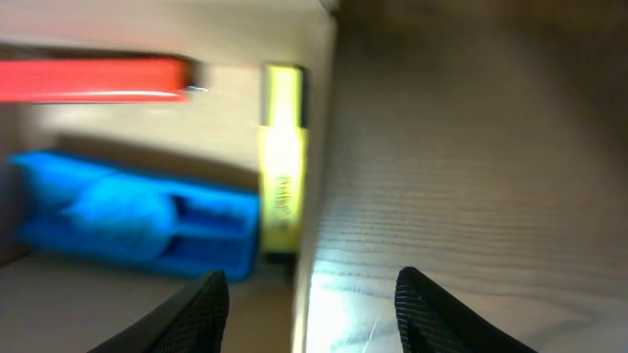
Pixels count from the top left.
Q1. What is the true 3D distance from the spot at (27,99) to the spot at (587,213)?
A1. 13.2 inches

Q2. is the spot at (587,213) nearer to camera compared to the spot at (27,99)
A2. Nope

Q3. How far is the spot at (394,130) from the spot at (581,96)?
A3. 4.4 inches

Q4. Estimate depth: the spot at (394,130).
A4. 7.8 inches

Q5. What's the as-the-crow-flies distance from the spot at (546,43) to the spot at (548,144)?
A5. 2.4 inches

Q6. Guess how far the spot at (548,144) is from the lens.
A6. 7.7 inches

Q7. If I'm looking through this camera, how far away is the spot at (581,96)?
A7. 7.5 inches

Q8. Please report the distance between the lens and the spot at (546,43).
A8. 7.3 inches

